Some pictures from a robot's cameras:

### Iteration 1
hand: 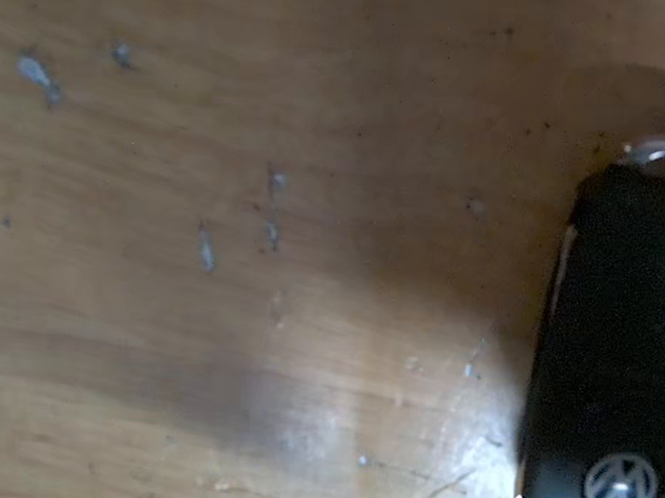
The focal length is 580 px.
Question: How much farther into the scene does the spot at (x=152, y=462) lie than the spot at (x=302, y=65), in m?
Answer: 0.027m.

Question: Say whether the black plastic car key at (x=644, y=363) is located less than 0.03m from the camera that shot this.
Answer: No.


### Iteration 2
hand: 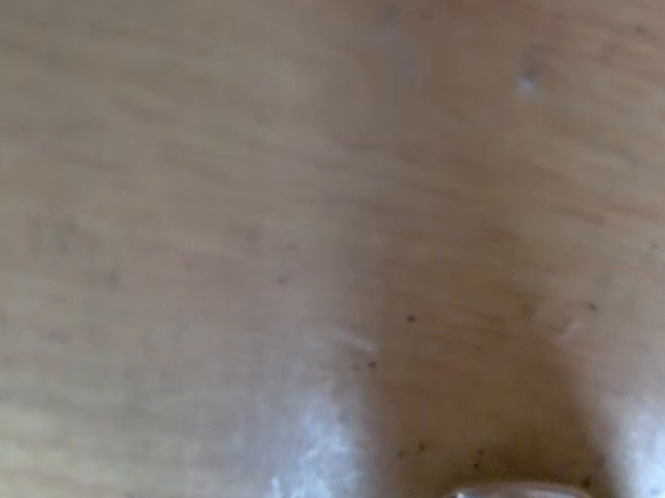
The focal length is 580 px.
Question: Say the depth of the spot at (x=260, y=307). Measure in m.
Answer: 0.084m.


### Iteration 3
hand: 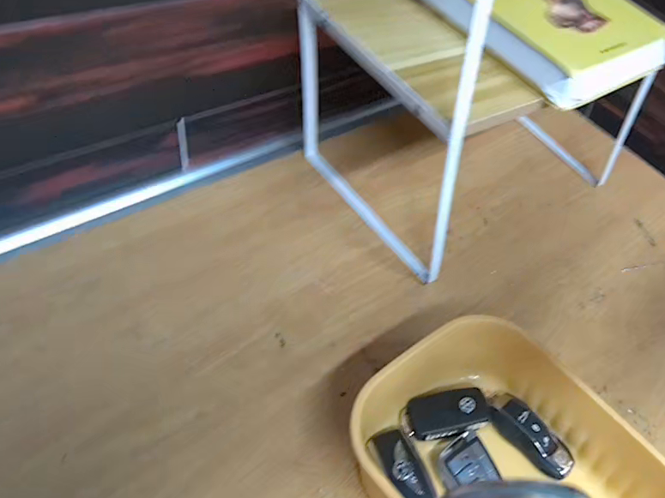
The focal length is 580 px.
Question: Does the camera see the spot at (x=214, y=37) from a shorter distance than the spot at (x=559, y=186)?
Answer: Yes.

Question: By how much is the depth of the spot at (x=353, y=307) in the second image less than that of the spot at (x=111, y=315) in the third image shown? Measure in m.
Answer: 0.438m.

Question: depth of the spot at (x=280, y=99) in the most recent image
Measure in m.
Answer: 0.654m.

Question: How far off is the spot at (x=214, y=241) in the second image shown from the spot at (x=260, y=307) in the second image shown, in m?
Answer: 0.010m.

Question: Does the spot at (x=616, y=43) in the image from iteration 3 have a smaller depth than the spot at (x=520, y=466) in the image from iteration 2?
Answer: No.

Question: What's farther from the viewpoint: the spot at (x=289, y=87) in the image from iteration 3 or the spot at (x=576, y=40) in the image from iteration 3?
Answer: The spot at (x=289, y=87) in the image from iteration 3.

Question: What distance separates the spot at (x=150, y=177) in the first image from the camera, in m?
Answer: 0.106m.

